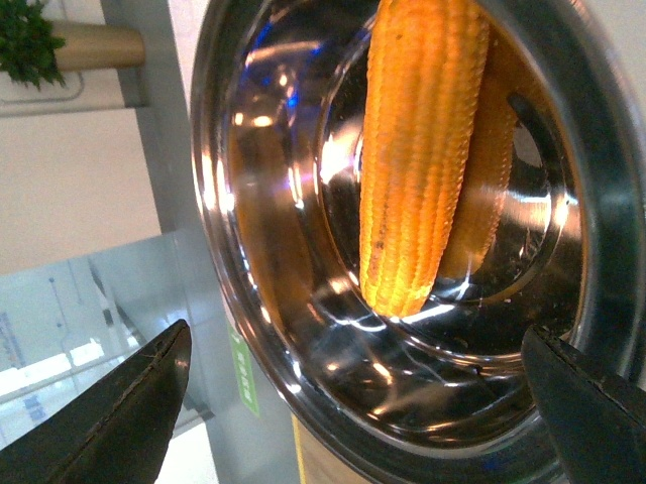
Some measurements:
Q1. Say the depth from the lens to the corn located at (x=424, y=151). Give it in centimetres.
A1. Close to 16.6 centimetres.

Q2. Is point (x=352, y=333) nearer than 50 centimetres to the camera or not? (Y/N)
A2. Y

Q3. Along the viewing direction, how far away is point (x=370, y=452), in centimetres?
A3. The camera is 19.1 centimetres from point (x=370, y=452).

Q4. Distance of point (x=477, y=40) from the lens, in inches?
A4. That's 5.7 inches.

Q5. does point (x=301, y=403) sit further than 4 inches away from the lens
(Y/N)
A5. Y

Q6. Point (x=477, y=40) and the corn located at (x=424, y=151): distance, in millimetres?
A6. Close to 44 millimetres.

